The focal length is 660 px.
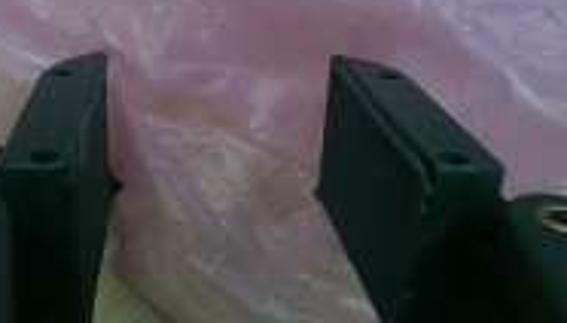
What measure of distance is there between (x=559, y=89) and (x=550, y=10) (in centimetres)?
2.1

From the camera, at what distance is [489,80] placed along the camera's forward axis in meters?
0.12

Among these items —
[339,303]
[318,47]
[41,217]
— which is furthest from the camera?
[318,47]

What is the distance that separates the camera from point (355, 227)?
0.309ft

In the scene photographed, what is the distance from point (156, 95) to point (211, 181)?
0.056ft

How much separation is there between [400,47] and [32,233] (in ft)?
0.25

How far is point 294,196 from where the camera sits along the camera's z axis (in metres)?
0.10

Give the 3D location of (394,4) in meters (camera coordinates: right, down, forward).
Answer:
(0.020, -0.029, 0.124)

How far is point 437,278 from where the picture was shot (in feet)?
0.27

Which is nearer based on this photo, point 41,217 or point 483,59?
point 41,217

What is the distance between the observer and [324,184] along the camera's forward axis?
0.344 ft

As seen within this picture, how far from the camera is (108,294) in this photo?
0.304ft

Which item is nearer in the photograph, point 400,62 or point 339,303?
point 339,303

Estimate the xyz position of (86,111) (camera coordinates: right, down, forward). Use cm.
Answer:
(-2.6, -0.7, 8.4)

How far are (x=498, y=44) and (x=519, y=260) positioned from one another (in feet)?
0.21

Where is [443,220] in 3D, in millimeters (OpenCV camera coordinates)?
(17, 6, 79)

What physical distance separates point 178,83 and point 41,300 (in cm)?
4.5

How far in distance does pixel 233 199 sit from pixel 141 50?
0.101 ft

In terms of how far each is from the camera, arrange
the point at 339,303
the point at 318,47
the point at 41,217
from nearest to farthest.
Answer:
the point at 41,217 → the point at 339,303 → the point at 318,47

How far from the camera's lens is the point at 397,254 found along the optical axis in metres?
0.08

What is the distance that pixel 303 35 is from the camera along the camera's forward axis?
0.12 meters

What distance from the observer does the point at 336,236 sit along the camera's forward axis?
101 mm

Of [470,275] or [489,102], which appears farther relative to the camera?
[489,102]
